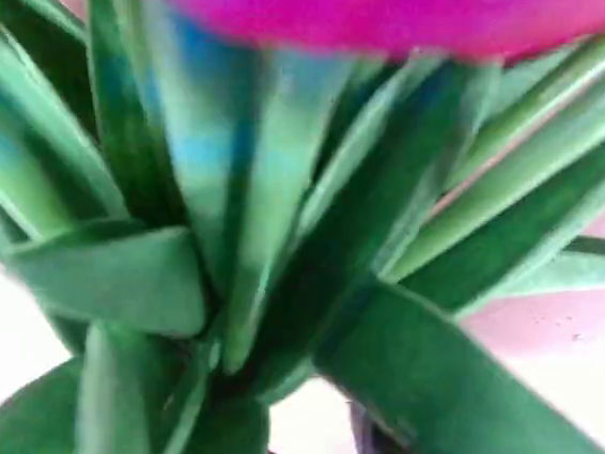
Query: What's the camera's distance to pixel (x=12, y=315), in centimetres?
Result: I'd say 18 centimetres.
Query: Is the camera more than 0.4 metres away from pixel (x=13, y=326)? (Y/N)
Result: N
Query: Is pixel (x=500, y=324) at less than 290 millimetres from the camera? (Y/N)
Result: Y
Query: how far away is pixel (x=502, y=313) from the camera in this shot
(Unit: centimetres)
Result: Estimated at 14 centimetres.
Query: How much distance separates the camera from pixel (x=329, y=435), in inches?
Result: Close to 9 inches.
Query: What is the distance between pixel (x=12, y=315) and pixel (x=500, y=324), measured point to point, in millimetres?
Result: Somewhere around 201 millimetres.
